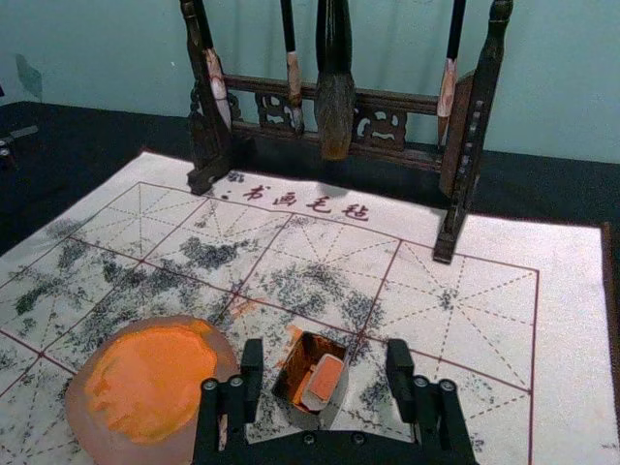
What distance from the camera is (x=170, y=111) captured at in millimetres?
562

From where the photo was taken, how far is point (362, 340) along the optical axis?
24.8 centimetres

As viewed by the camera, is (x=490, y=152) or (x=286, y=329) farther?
(x=490, y=152)

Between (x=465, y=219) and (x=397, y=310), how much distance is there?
116 millimetres

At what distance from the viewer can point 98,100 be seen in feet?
2.010

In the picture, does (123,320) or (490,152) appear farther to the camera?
(490,152)

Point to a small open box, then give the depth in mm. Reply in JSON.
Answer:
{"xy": [310, 343], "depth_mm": 210}

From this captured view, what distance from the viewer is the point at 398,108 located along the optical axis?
0.284 meters

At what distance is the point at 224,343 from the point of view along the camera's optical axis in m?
0.240

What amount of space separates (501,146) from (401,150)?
0.157 meters

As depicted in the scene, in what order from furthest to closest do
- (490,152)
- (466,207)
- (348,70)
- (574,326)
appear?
(490,152), (466,207), (348,70), (574,326)

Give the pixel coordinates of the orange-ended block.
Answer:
(322, 379)

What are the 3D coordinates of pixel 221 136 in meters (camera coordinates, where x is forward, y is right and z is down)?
(0.394, -0.089, -0.100)

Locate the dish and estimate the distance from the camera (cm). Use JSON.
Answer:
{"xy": [82, 426], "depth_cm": 21.0}

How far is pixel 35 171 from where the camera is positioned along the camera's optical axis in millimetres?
477

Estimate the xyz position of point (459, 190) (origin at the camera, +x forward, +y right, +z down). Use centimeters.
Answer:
(26.8, 10.7, -3.0)

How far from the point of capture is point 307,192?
1.236 feet

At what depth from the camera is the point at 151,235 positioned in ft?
1.166

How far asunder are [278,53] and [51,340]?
1.191ft

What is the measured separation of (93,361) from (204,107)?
0.245m
